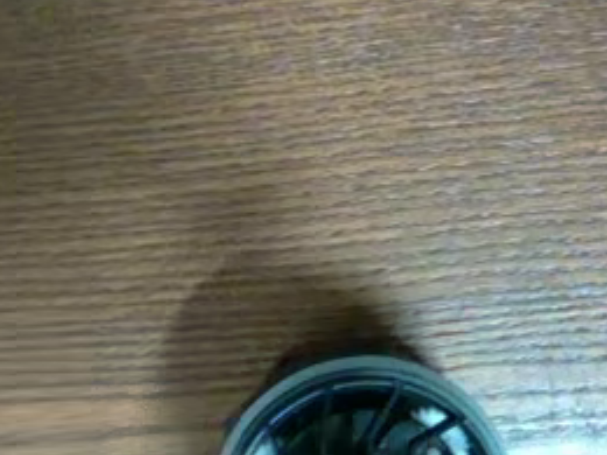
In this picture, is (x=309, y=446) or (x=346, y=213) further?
(x=346, y=213)

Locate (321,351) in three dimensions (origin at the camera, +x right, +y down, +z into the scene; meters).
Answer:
(0.003, 0.024, 0.148)

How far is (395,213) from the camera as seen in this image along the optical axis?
14.8 cm

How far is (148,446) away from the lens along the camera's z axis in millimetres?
146

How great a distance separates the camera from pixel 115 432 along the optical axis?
146mm

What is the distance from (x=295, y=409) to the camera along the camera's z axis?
0.127m

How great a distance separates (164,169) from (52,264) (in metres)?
0.029

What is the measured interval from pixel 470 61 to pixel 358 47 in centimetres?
2.1

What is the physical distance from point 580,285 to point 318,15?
0.072 m

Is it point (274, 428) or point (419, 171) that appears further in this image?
point (419, 171)

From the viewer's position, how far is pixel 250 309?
0.146 m

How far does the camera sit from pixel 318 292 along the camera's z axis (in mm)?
147

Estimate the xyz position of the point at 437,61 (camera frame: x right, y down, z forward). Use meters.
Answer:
(0.025, -0.031, 0.146)

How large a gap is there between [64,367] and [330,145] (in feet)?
0.220

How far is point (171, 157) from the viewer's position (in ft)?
0.470

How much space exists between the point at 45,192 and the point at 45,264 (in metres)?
0.014

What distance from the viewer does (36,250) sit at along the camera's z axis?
142mm

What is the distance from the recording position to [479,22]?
0.147 metres

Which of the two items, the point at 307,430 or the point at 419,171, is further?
the point at 419,171

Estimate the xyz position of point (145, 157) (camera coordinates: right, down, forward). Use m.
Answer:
(-0.030, -0.013, 0.143)

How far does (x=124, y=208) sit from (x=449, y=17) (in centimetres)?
7.0
